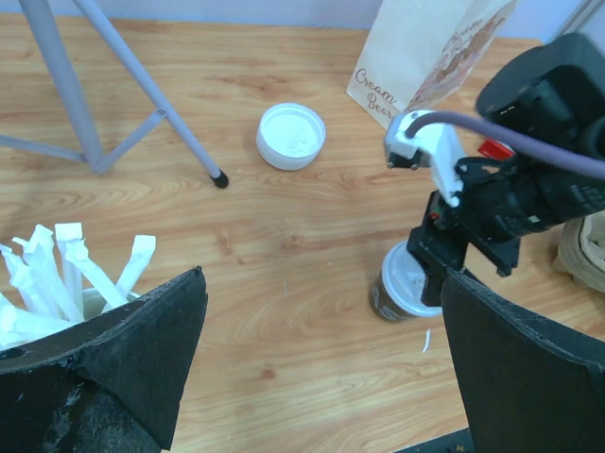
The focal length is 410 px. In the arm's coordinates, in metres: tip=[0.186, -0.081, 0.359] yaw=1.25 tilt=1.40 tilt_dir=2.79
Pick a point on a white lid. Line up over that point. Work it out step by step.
White lid: at (402, 274)
Where the gripper would land: (251, 396)
Error right in the picture ≈ 0.143 m
Error up in the picture ≈ 0.119 m
Picture right, in the arm's axes = (cos(yaw), sin(yaw)) = (cos(1.25), sin(1.25)) = (0.315, 0.949)
Picture up, in the arm's axes = (-sin(yaw), cos(yaw)) = (-0.949, 0.315)
Move = error right · picture right + error up · picture up = 0.143 · (0.315, 0.949) + 0.119 · (-0.949, 0.315) = (-0.068, 0.173) m
Target = tip + move = (0.186, -0.081) + (-0.068, 0.173) = (0.118, 0.092) m
Length of the move = √((-0.068)² + 0.173²) = 0.186 m
Already lined up (within 0.02 m)? 0.186 ≥ 0.02, so no
